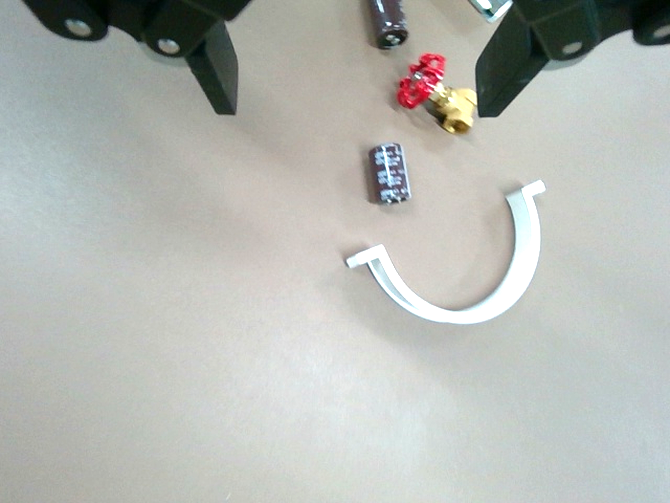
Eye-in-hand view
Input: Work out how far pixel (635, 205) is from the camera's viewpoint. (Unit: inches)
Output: Roughly 16.8 inches.
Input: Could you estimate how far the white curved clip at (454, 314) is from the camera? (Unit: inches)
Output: Roughly 13.4 inches.
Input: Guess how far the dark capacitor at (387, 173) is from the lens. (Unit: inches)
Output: Roughly 13.2 inches.
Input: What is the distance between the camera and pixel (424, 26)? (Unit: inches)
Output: Roughly 15.6 inches.
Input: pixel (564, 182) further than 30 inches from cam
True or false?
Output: False.
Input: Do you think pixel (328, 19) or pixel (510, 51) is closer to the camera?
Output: Pixel (510, 51).
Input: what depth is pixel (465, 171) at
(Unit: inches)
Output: Roughly 15.1 inches.
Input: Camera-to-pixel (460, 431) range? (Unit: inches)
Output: Roughly 13.6 inches.
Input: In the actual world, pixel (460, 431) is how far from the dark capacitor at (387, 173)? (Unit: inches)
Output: Roughly 9.0 inches.
